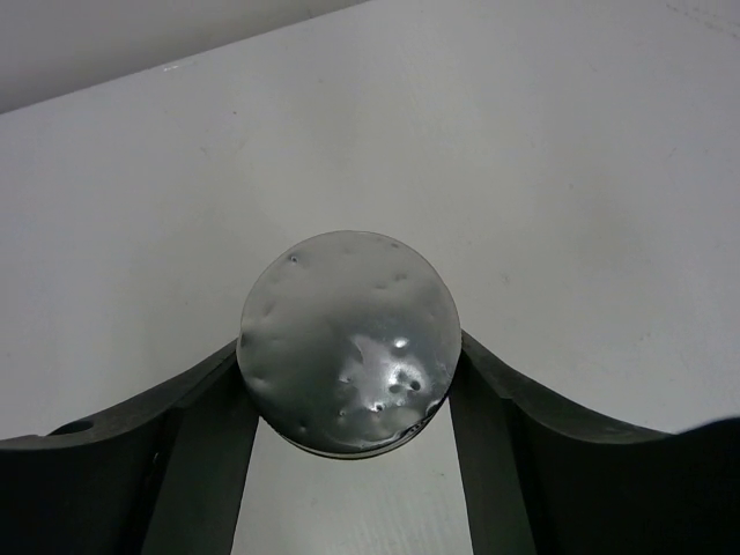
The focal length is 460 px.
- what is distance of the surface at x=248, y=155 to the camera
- around 32 centimeters
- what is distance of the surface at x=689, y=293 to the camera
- around 26 centimeters
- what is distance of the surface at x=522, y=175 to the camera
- around 29 centimeters
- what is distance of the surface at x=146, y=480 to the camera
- around 7 centimeters
